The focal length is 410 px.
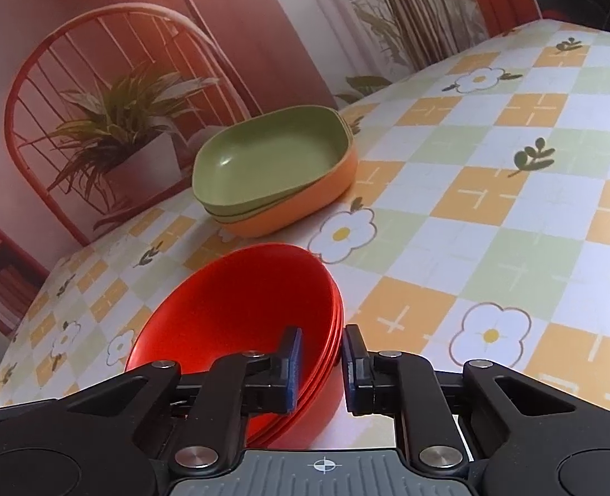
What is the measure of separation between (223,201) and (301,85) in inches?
13.10

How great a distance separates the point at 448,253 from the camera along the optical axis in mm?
248

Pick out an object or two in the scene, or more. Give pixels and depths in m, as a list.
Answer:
- table (561,204): 0.222 m
- red bowls (238,310): 0.204 m

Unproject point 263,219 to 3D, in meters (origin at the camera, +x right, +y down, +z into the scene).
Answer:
(-0.035, -0.024, 0.343)

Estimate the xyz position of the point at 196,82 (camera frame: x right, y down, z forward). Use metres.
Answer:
(-0.171, -0.258, 0.600)

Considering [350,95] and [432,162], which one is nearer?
[432,162]

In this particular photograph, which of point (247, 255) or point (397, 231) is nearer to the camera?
point (247, 255)

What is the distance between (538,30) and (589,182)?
0.316 metres

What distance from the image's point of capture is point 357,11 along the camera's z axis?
1.833 ft

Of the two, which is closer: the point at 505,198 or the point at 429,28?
the point at 505,198

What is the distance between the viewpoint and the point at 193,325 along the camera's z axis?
204mm

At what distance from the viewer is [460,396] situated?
0.286 ft

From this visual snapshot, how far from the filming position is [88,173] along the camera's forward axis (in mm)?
653

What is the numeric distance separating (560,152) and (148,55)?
0.568 metres

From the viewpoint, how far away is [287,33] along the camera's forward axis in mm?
574

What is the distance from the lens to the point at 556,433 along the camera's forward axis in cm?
5.6

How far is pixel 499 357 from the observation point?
0.597 ft

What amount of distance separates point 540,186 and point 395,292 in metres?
0.122
